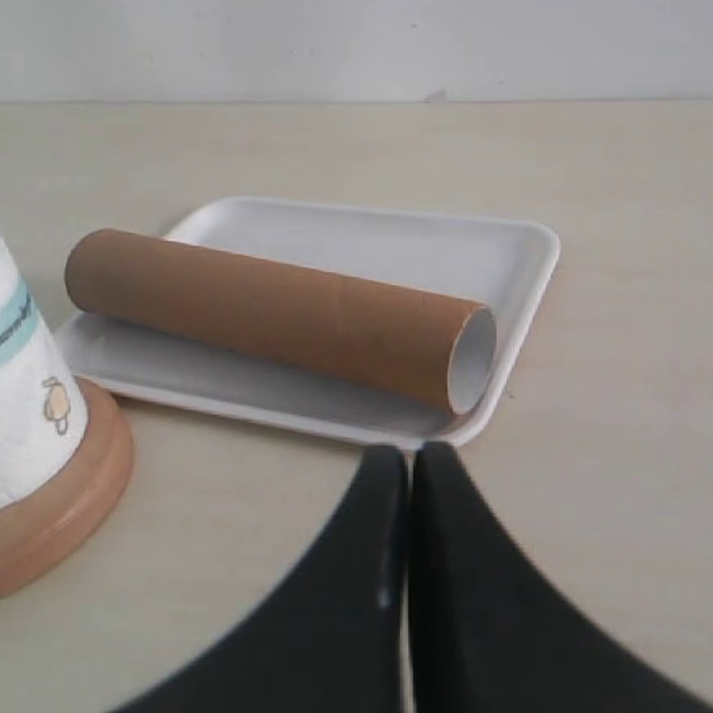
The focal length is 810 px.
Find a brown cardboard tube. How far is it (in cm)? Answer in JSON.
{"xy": [420, 345], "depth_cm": 35.4}
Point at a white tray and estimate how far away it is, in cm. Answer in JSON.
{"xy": [492, 261], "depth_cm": 49.2}
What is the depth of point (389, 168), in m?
0.625
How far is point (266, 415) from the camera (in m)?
0.401
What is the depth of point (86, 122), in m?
0.799
